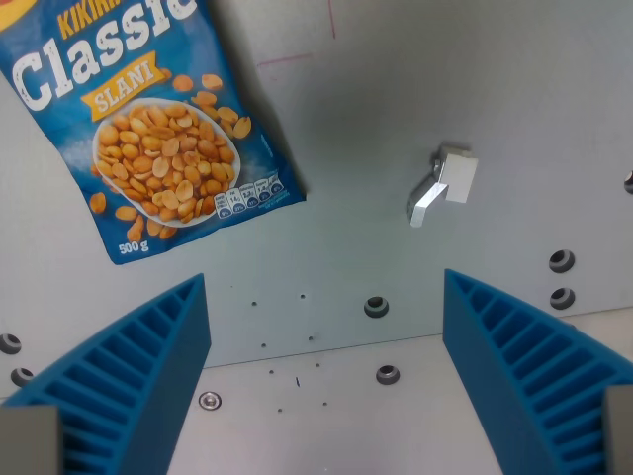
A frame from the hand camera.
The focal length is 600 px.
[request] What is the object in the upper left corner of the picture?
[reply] A blue bag of peanuts
[request] Let me know the depth of point column 580, row 212. I need it in inches. Number only.
[reply] 15.9
[request] How far does the camera sit from point column 508, row 274, in inches? Number only.
[reply] 16.6
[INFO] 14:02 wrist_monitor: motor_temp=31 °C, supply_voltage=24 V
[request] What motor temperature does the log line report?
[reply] 31 °C
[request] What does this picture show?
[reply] A robot gripper's blue fingers are over a grey metal surface with holes, with a blue bag of peanuts and a small white and silver object lying on it.
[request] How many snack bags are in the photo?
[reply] There is one snack bag.
